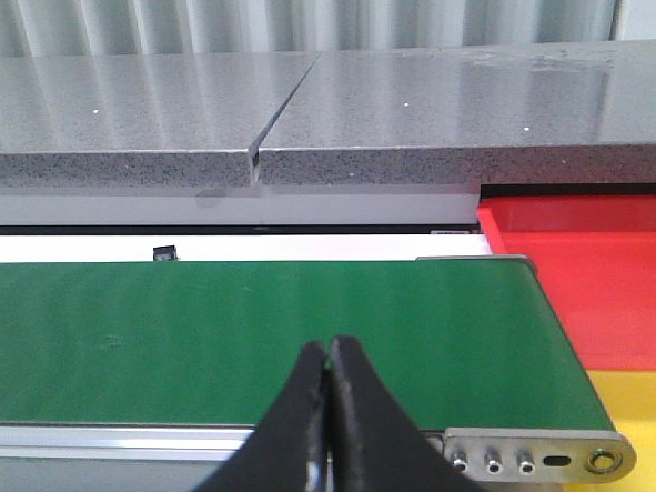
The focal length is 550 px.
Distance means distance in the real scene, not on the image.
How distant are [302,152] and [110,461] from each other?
1.067 feet

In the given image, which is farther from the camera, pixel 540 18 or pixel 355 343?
pixel 540 18

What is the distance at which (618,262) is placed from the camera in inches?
19.27

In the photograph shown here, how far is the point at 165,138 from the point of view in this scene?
1.846 ft

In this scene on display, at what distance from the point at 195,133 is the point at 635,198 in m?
0.437

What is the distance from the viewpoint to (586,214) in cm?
52.8

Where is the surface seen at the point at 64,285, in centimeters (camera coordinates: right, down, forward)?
(-17.3, 2.6, 36.3)

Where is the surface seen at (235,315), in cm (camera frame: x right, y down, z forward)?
(-5.5, 4.1, 32.6)

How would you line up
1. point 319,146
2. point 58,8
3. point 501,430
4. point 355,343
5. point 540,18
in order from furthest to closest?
1. point 58,8
2. point 540,18
3. point 319,146
4. point 501,430
5. point 355,343

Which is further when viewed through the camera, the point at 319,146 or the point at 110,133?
the point at 110,133

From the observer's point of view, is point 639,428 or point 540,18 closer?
point 639,428

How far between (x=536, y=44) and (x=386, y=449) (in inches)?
41.11

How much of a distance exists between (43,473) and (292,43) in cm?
95.7

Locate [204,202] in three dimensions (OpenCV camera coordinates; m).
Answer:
(-0.127, -0.045, 0.564)

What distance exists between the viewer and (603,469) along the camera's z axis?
9.45 inches

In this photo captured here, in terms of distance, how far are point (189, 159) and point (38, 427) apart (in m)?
0.315

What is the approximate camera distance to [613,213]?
52.5 centimetres

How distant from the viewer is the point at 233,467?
7.1cm

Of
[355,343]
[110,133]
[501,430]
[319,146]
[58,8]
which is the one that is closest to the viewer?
[355,343]

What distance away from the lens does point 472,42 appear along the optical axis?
101.9 centimetres

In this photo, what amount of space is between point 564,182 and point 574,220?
1.85 inches

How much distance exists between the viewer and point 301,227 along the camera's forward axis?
1.880 feet

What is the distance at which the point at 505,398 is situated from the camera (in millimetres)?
258
